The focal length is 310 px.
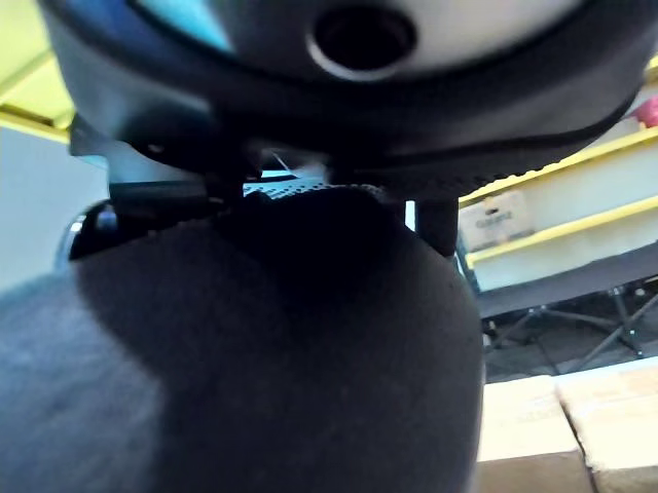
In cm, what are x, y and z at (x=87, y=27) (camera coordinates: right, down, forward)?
(-3.3, -3.0, 4.1)

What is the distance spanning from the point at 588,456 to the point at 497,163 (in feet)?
0.92

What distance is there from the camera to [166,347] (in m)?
0.05

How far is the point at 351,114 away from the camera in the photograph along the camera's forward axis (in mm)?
52

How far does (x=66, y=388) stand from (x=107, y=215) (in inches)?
1.43

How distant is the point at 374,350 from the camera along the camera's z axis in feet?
0.20

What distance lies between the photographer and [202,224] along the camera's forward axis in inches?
2.39

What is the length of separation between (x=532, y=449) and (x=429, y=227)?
0.24 metres

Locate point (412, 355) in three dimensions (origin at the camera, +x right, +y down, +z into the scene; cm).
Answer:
(1.6, 2.2, 6.4)

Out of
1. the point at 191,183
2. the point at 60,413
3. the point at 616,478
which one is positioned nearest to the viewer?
the point at 60,413

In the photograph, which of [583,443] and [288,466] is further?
[583,443]

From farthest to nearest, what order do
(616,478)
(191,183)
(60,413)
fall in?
1. (616,478)
2. (191,183)
3. (60,413)

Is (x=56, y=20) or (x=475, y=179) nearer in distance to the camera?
(x=56, y=20)

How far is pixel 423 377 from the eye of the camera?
0.06m

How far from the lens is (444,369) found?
0.07 metres

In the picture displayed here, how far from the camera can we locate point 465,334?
0.08 m

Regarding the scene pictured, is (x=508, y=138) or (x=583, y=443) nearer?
(x=508, y=138)

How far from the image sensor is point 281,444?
1.78 inches

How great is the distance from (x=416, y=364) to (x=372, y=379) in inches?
0.48

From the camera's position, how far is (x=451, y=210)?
0.382 ft

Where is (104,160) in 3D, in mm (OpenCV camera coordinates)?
(-46, -18, 62)

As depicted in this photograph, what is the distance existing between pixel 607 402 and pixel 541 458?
9.0 centimetres

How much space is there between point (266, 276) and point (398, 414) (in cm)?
3.5
